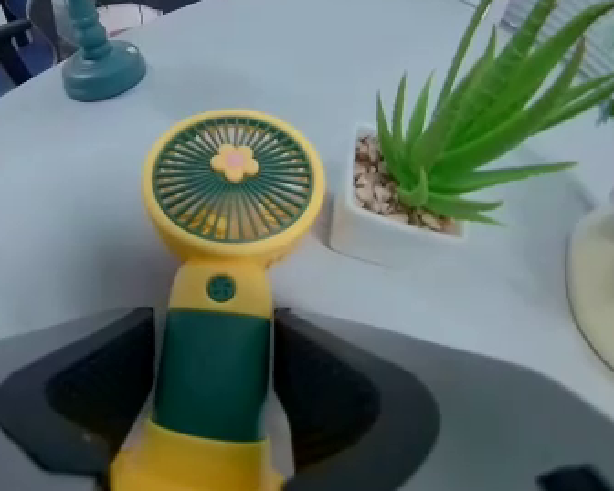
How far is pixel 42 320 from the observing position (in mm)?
91

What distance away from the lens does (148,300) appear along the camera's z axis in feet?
0.365

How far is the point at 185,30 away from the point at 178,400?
322mm

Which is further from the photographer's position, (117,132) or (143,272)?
(117,132)

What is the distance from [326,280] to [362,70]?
0.207m

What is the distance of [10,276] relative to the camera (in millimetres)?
90

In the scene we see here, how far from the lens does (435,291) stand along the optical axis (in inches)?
5.85

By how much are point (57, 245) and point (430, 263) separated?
0.196m

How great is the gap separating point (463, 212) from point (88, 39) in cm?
25.2

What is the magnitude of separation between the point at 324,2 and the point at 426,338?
42.2 cm

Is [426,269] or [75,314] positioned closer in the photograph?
[75,314]

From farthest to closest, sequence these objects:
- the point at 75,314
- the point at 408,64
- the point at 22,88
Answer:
the point at 408,64 > the point at 22,88 > the point at 75,314

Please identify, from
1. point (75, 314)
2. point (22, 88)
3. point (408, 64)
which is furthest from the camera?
point (408, 64)

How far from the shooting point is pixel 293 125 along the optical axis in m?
0.180

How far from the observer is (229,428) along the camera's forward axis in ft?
0.298

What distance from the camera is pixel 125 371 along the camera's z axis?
0.078 meters

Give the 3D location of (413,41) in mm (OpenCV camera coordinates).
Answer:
(153, -242, 299)

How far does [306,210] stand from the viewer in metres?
0.117

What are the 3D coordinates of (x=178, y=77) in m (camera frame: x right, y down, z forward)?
(-0.098, -0.135, 0.178)

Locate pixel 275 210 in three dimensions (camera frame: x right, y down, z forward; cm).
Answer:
(-1.3, -1.4, 11.3)

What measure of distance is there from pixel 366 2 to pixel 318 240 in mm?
429

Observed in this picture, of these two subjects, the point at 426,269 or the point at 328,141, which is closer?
the point at 426,269

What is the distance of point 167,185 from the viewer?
103 mm
